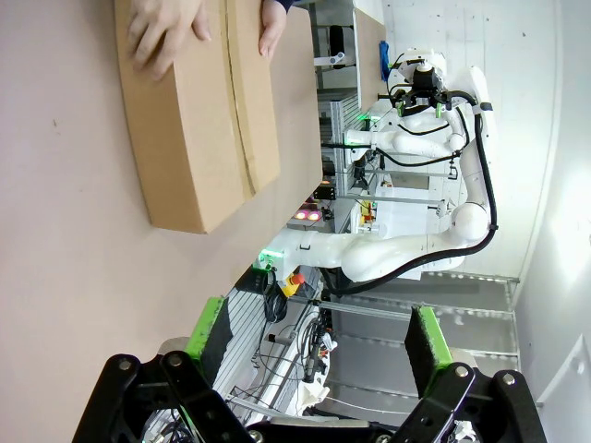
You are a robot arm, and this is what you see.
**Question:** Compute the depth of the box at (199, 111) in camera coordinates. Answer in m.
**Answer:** roughly 0.405 meters

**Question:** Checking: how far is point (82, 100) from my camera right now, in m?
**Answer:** roughly 0.335 meters

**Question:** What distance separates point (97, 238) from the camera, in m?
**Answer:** roughly 0.387 meters

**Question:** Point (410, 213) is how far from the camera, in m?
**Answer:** roughly 2.073 meters

